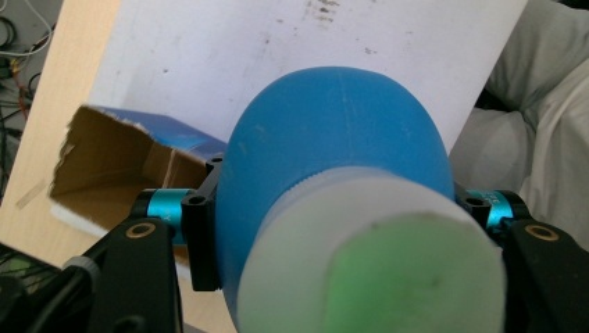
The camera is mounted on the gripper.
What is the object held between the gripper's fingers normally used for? It is normally used for holding and dispensing a liquid.
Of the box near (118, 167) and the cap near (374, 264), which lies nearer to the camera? The cap.
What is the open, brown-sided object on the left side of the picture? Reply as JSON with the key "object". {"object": "cardboard box"}
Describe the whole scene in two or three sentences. A gripper with black and teal parts is holding a blue bottle with a white and pale green top close to the camera. Below it is a light wooden table with a smudged white board or sheet on it and an open cardboard box to the left. Pale grey fabric is visible on the right, and cables can be seen at the left edge.
